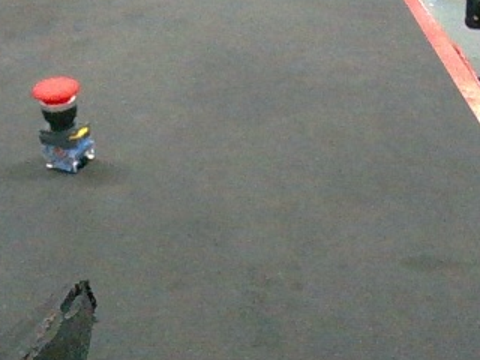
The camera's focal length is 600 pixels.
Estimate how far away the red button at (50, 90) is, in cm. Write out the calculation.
Physical size ≈ 3.9 cm
Edge pixels: (32, 90), (78, 90)
Apparent size = 78 - 32 = 46 px
Distance from the camera = focal length * physical size / apparent size = 600 * 3.9 / 46 = 50.9 cm
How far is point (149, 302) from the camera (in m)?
0.41
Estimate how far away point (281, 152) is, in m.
0.58
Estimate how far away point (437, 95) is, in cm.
71.2
